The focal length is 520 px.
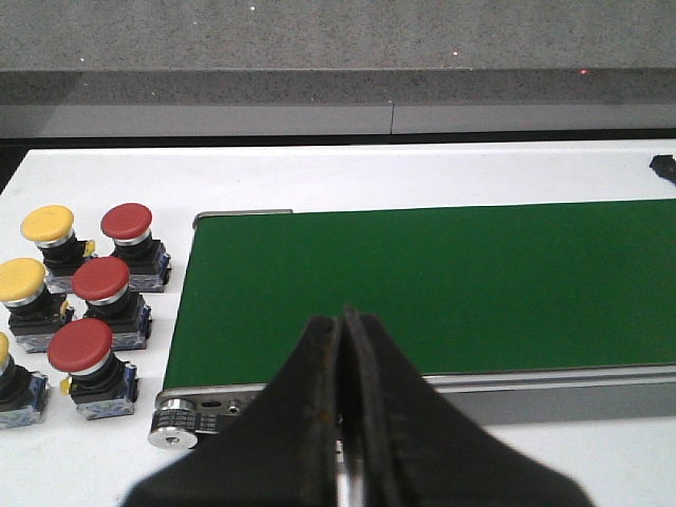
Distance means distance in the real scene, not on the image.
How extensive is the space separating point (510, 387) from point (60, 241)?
0.346 meters

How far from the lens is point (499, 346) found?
1.090 feet

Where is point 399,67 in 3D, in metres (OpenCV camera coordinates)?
(0.062, -0.167, 0.534)

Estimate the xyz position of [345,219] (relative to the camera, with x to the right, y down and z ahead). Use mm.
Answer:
(6, -9, 416)

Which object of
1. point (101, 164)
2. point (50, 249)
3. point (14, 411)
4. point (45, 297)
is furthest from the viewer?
point (101, 164)

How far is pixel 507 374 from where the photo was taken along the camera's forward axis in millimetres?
321

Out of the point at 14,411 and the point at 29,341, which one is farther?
the point at 29,341

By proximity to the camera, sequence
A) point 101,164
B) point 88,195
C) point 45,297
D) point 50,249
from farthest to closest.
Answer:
point 101,164, point 88,195, point 50,249, point 45,297

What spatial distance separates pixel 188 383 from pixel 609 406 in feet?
0.935

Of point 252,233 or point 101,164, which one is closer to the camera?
point 252,233

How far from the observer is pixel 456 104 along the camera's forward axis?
571 mm

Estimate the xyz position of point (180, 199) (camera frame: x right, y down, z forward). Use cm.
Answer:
(-16.4, -3.2, 53.5)

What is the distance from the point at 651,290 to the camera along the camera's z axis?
362mm

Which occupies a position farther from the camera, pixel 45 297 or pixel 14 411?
pixel 45 297

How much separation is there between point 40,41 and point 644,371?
0.643 meters

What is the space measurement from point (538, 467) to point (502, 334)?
29.1cm

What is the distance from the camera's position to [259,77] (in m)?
0.538

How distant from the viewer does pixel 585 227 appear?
0.408 meters

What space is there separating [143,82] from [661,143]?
1.898 feet

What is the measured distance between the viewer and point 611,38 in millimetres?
581

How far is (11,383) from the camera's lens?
343 millimetres

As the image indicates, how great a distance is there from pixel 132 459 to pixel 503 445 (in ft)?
1.143

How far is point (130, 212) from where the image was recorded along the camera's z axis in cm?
41.1
